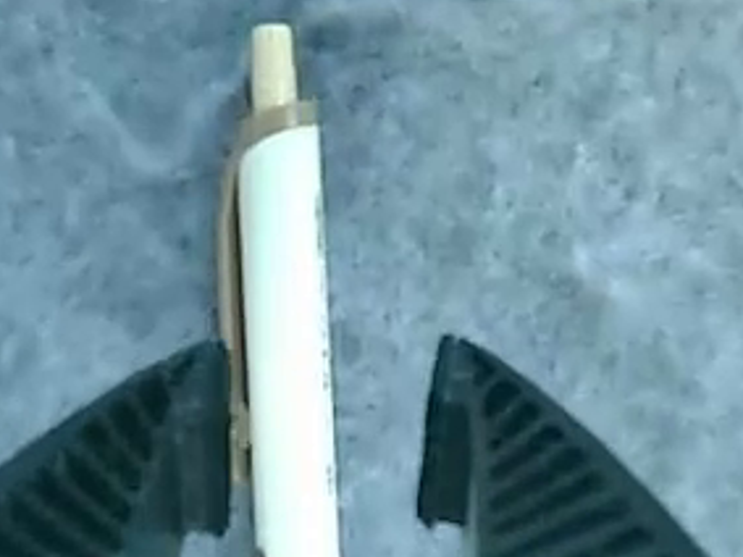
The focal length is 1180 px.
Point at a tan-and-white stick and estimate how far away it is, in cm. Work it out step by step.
Pixel: (282, 248)
Opposite edges: (252, 452), (333, 448)
Size in pixels = sqrt((333 - 252)^2 + (452 - 448)^2) = 81 px
Physical size: about 1.0 cm
Distance from the camera = focal length * physical size / size in pixels = 1180 * 1.0 / 81 = 14.6 cm
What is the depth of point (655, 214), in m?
0.160
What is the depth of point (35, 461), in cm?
10.8
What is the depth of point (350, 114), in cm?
16.0
